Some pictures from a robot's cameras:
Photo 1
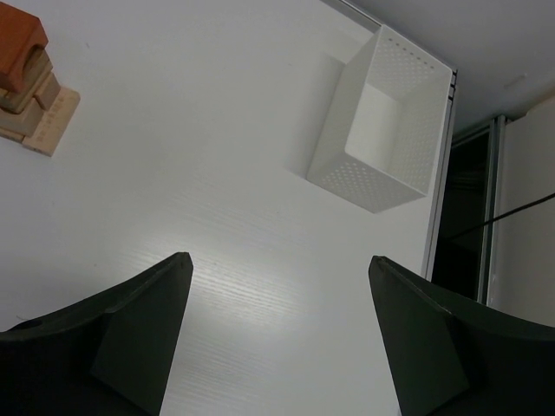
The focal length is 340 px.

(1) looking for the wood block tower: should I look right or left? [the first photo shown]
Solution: left
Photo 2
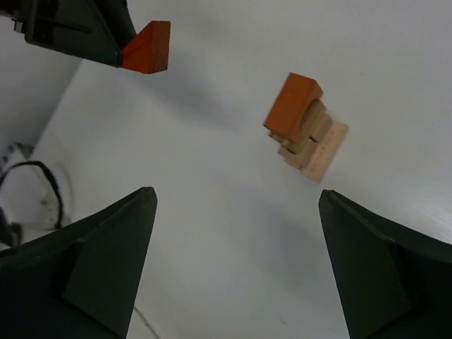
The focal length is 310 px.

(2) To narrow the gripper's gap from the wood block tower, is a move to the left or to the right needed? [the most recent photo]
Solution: right
